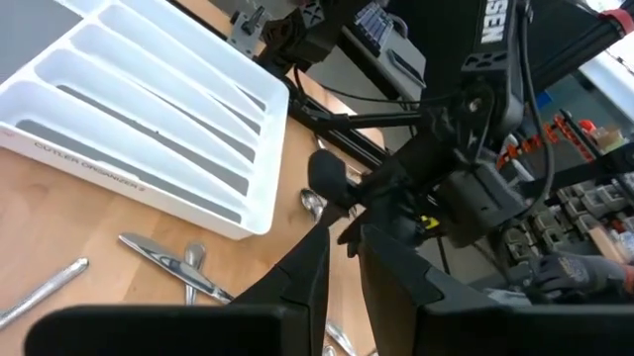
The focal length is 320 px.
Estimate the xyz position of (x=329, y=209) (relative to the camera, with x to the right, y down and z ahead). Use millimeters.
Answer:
(12, 34, 396)

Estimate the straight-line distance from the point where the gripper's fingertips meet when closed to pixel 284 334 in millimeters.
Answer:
76

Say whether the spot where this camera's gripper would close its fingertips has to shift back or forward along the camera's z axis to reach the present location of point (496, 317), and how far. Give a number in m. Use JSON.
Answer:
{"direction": "back", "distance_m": 0.071}

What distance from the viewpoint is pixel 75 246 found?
0.893 feet

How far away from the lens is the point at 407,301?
0.07 meters

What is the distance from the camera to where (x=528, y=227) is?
3372mm

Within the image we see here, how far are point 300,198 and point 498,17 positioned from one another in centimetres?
33.3

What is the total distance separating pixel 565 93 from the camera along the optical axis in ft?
12.45

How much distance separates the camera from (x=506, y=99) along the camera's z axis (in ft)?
0.94

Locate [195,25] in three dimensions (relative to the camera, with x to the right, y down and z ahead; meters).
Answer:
(-0.180, -0.227, 0.464)

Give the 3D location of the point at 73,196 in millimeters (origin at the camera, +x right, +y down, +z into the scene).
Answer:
(-225, 14, 290)

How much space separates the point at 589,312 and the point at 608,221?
333.4 centimetres

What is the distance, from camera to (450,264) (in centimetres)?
251.2

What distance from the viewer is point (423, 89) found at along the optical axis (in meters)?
1.12

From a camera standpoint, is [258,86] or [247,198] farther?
[258,86]

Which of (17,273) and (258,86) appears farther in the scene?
(258,86)

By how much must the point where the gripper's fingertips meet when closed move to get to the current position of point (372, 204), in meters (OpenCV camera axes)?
(0.051, 0.007, 0.256)

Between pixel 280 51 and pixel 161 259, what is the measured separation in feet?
1.17

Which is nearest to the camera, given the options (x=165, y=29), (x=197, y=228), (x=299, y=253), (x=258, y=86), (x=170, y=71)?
(x=299, y=253)

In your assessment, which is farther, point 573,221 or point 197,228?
point 573,221

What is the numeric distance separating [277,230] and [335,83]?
49.8cm

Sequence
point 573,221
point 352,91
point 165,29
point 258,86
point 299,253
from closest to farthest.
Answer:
point 299,253
point 165,29
point 258,86
point 352,91
point 573,221

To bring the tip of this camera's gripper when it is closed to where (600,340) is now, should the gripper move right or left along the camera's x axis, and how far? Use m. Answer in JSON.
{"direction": "right", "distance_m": 0.022}

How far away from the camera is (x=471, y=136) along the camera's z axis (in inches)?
11.88

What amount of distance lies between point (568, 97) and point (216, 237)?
4674 millimetres

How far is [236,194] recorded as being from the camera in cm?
38.7

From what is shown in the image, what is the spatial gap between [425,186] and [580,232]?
10.783ft
